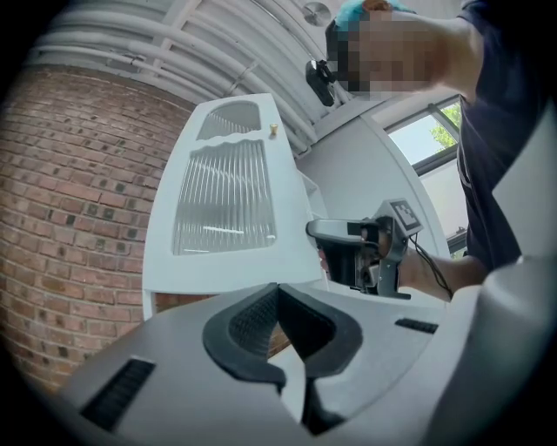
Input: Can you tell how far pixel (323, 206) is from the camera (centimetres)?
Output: 103.3 centimetres
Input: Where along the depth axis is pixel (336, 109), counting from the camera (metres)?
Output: 1.293 metres
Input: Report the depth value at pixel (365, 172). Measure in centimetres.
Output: 112.7 centimetres
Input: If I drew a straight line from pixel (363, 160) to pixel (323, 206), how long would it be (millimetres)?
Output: 732 millimetres
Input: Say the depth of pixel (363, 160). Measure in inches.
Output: 45.3 inches
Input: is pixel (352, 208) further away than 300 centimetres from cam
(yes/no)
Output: No
